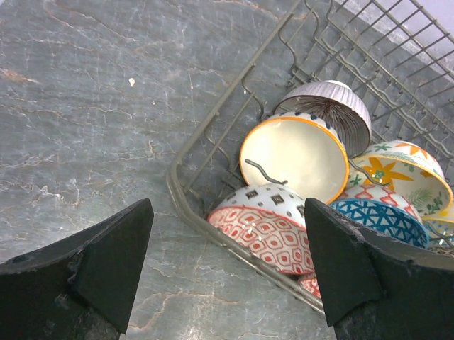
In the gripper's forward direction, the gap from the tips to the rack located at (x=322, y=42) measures 0.365 metres.
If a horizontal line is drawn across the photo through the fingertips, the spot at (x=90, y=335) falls below it.
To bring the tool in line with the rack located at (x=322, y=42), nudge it right.
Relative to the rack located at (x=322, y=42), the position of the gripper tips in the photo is lower.
